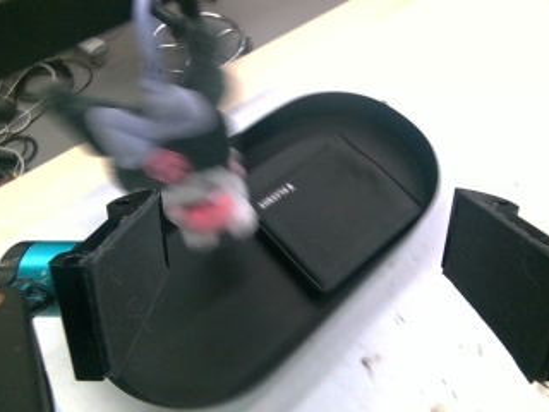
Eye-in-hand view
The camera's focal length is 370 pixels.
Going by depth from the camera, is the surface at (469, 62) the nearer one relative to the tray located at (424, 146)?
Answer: No
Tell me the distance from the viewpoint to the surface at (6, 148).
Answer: Roughly 115.0 centimetres
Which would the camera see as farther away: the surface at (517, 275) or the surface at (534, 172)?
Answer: The surface at (534, 172)
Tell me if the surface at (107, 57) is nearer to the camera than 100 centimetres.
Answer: No
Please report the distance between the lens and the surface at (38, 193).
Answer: Roughly 33.6 centimetres
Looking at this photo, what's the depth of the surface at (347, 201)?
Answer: Roughly 29.5 centimetres
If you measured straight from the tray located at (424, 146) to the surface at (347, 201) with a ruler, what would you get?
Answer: Roughly 8.2 centimetres
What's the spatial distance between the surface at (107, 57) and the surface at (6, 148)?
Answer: Roughly 48.6 centimetres
